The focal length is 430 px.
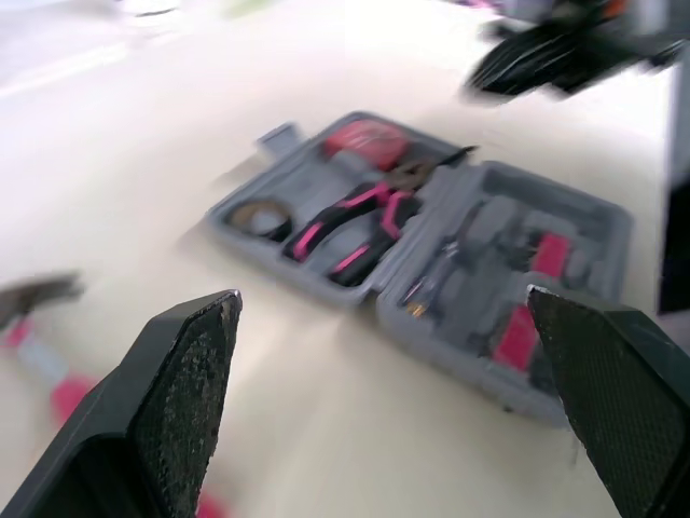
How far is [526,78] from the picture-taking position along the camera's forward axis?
0.228 meters

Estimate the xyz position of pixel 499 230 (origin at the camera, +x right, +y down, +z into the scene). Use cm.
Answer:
(10.4, -2.1, 29.3)

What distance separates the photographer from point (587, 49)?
230mm

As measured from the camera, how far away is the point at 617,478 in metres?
0.070

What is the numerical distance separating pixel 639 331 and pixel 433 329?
6.39 inches

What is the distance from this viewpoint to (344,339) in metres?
0.228

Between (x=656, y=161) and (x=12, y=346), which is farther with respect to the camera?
(x=656, y=161)

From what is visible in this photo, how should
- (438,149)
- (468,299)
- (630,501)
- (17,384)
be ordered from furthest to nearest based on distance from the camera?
(438,149) → (468,299) → (17,384) → (630,501)

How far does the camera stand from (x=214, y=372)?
8.4 centimetres

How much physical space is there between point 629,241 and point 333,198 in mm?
203

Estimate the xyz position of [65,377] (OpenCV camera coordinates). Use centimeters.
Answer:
(-13.6, 5.6, 20.0)

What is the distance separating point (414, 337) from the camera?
0.715ft

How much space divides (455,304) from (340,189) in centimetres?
11.9

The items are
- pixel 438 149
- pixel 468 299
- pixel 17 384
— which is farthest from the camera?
pixel 438 149

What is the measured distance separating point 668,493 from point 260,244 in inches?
8.59

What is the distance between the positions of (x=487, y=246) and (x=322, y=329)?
0.126 metres

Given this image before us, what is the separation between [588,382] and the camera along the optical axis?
0.079m

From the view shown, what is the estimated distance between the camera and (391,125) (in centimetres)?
36.6

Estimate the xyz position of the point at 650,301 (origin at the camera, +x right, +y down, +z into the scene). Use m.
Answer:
(0.196, 0.027, 0.274)

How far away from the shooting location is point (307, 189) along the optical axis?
0.299 m

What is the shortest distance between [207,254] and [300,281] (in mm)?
65

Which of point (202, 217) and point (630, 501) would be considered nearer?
point (630, 501)
